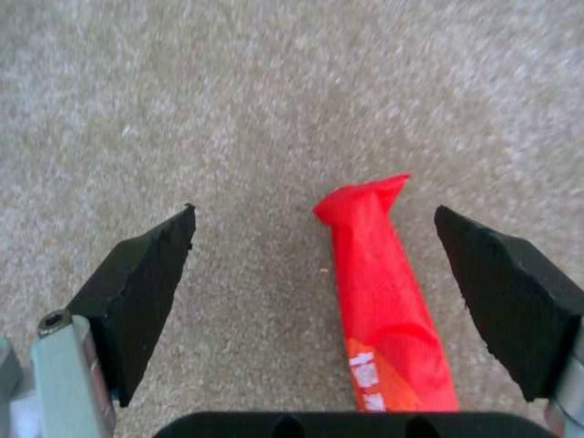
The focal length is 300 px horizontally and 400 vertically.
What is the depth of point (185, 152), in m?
0.193
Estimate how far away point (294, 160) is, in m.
0.189
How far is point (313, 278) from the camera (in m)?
0.174
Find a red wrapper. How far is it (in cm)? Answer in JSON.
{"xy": [400, 370], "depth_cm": 14.1}
